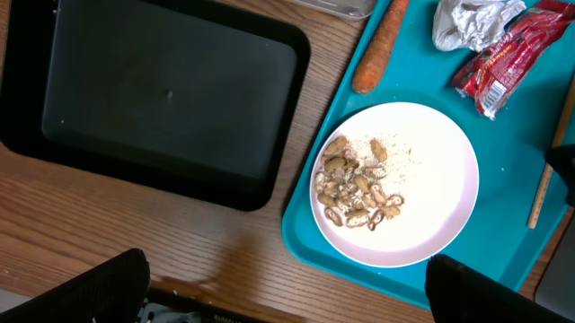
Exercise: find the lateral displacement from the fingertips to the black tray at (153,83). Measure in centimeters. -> With respect to the gripper tips, the lateral displacement of the black tray at (153,83) is 14 cm to the left.
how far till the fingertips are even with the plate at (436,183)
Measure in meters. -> Ignoring sideways offset, the plate at (436,183) is ahead of the fingertips along the tool axis by 0.22 m.
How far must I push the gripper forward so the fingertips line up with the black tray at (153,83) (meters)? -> The fingertips would come level with the black tray at (153,83) after a forward move of 0.24 m.
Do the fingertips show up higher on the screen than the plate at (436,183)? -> No.
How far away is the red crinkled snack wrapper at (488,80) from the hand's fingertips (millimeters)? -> The gap between the jaw tips and the red crinkled snack wrapper at (488,80) is about 304 mm.
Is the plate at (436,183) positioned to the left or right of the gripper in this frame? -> To center on the plate at (436,183), the arm must translate right.
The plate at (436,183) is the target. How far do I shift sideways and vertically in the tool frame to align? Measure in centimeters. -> Aligning the claw with the plate at (436,183) in the gripper's frame takes 17 cm to the right and 9 cm down.
